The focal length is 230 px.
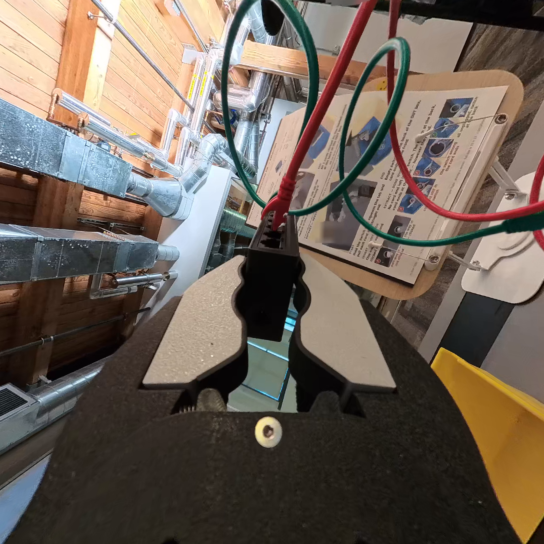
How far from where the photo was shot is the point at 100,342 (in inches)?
125.78

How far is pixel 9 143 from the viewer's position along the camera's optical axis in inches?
50.30

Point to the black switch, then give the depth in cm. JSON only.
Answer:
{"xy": [272, 282], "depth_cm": 11.0}

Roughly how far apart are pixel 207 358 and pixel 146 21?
3.589m

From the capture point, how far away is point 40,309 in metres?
2.075

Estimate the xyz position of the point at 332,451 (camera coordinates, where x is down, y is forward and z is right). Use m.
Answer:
(0.037, 0.047, 0.012)

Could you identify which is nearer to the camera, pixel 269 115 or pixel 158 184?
pixel 158 184

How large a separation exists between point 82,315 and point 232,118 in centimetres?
339.9

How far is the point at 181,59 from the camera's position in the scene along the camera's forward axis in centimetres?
282.3

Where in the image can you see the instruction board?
(397, 176)

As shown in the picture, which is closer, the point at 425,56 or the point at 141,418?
the point at 141,418

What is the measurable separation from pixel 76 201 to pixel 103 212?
0.624 metres

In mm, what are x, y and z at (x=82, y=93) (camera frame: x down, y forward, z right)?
(-1401, 1787, -1485)

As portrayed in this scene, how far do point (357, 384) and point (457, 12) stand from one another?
2192mm

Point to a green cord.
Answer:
(312, 97)

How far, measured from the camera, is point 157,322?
8.1 cm

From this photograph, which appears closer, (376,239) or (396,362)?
(396,362)

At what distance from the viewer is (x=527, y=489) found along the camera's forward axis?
24.0cm

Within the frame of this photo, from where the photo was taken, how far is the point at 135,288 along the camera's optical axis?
2724 mm

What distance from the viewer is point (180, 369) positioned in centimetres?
6.6
